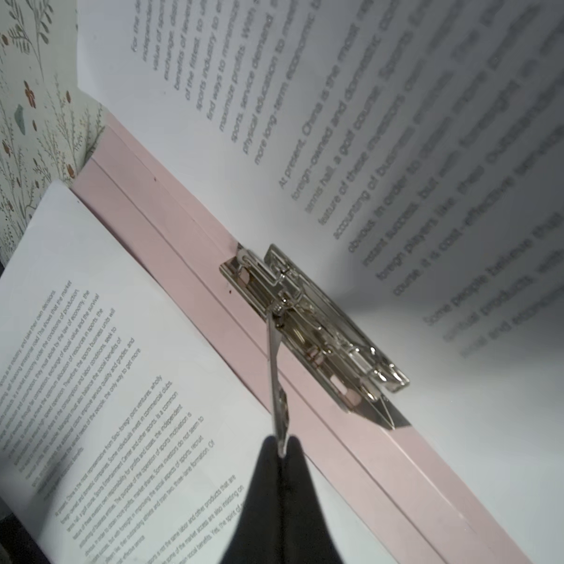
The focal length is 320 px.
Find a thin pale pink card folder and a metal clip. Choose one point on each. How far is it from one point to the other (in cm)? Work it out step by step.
Thin pale pink card folder: pixel (398, 484), depth ≈ 13.0 cm
Metal clip: pixel (335, 351), depth ≈ 12.2 cm
Gap across the image ≈ 6.0 cm
Depth gap = 13.0 - 12.2 = 0.8 cm
Straight-line distance = √(gap across the image² + depth gap²) = √(6.0² + 0.8²) = 6.1 cm
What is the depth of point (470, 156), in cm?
8.0
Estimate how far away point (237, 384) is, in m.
0.154
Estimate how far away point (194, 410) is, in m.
0.165
